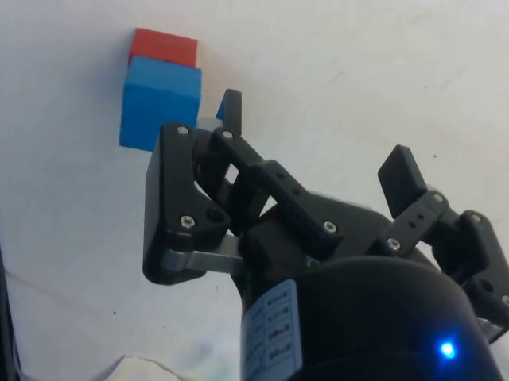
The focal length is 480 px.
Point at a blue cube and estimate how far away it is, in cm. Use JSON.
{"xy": [161, 89], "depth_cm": 32.0}
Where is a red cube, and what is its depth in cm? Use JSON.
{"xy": [153, 44], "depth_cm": 36.9}
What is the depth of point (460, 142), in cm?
47.3
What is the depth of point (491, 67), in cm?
42.7
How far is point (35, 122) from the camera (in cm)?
43.4
